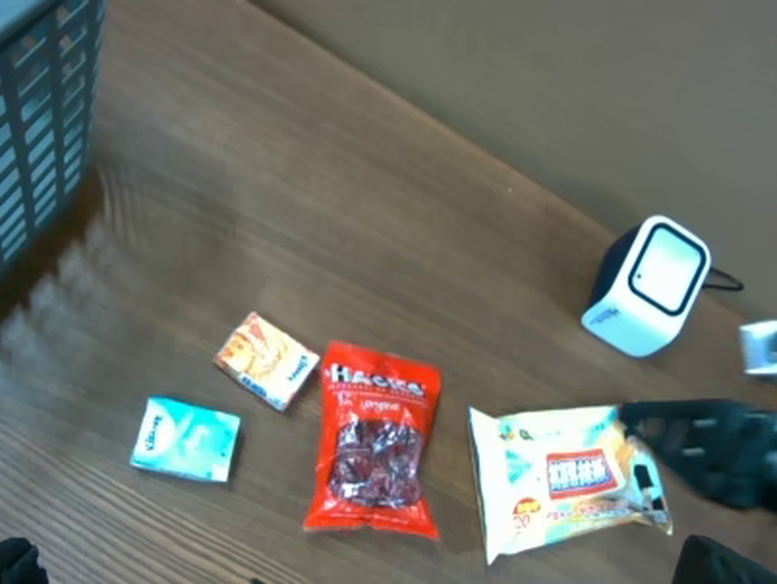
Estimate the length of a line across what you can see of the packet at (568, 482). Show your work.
Real span ≈ 11.4 cm
Opposite edges: (556, 410), (577, 534)
Span in pixels = √((577 − 556)² + (534 − 410)²) = 126 px
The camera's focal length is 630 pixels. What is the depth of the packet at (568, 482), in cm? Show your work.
Depth = focal length × real span / span in pixels = 630 × 11.4 / 126 = 57.0 cm
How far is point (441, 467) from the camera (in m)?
0.574
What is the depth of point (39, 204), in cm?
45.9
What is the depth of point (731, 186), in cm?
63.9
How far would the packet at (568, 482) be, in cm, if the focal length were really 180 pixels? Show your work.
Depth = focal length × real span / span in pixels = 180 × 11.4 / 126 = 16.3 cm
